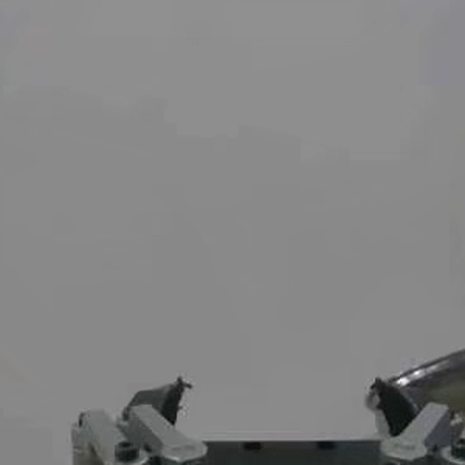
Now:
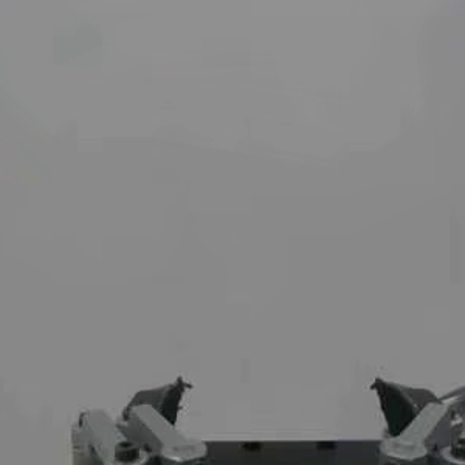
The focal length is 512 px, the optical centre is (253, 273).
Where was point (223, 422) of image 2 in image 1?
[209, 394]
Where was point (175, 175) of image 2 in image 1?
[159, 147]
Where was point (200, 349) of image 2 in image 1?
[185, 322]
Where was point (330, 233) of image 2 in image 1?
[316, 206]
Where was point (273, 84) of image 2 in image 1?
[258, 55]
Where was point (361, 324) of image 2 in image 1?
[346, 297]
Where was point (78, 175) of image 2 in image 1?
[60, 147]
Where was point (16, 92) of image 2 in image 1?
out of view
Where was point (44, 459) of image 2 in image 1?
[28, 432]
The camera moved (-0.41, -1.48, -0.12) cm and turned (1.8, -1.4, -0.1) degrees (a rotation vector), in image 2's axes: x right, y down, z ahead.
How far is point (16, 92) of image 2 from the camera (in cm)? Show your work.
Match in image 1: out of view, so can't triangulate
Estimated depth: about 71.2 cm
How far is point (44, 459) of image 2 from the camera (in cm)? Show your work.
Match in image 1: (28, 432)
Lens distortion: small
With the camera's turn undone = (28, 432) rotated by (-1.8, 1.4, 0.1) degrees = (40, 448)
Shift in y = 448 - 459 = -11 px
Pixels from centre = 448 - 273 = 175 px
Depth = (focal length * move down - pixels from centre * move ahead) / shift = (512 * (-1.48) - 175 * (-0.12)) / (-11) = (-757.76 - (-21)) / (-11) = -736.76 / (-11) = 67.0 cm
